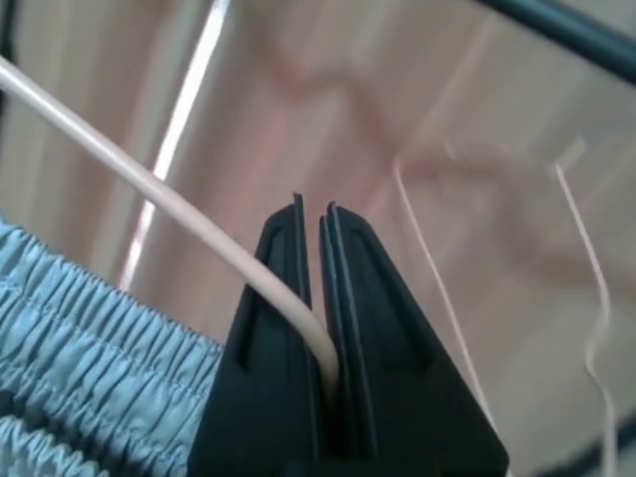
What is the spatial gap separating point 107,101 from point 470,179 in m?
0.456

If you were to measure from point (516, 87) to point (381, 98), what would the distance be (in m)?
0.125

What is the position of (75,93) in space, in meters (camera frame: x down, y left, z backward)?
(-0.191, 0.320, -0.621)

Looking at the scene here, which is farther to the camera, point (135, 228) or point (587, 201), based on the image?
point (135, 228)

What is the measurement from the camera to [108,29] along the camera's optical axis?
56.3 cm

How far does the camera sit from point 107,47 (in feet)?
1.885

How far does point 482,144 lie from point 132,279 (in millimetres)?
561

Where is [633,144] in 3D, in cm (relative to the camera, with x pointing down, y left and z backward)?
(-8.5, -28.5, -46.3)

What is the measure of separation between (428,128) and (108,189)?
46.0 cm

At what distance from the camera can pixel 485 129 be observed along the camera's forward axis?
19.38 inches

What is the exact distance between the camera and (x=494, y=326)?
0.596m

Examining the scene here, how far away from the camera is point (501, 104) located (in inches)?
18.78

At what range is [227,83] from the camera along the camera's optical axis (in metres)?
0.547

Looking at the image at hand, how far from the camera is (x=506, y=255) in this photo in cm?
54.9

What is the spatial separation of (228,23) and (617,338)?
548mm

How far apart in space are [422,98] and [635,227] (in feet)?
0.798

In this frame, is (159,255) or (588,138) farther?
(159,255)

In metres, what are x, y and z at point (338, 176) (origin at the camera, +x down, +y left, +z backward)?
(-0.070, -0.022, -0.560)

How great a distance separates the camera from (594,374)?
595mm

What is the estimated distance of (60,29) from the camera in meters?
0.582
